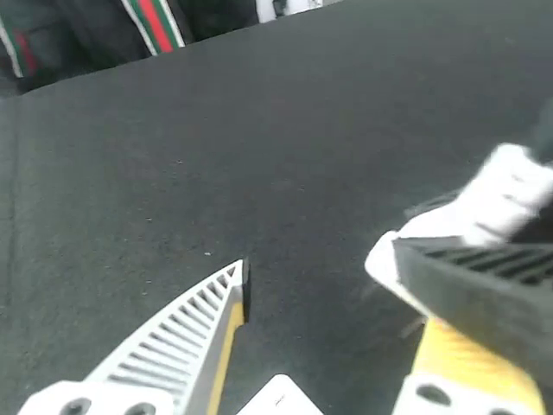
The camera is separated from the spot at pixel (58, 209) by 290 mm.
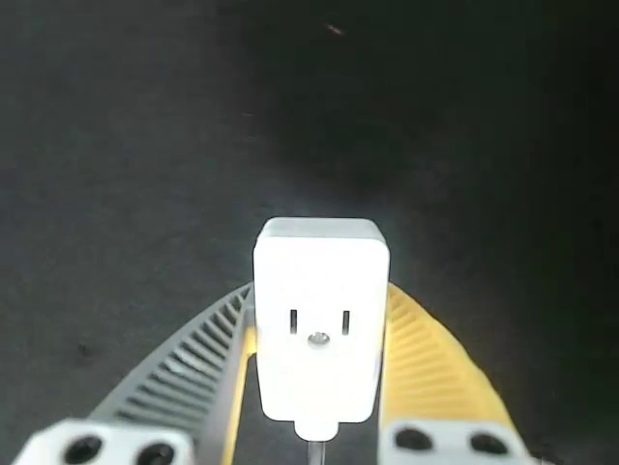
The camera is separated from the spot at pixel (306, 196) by 149 mm.
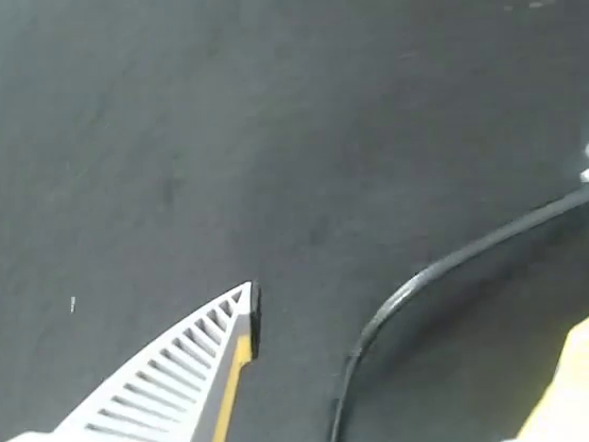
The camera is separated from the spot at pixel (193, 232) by 185 mm.
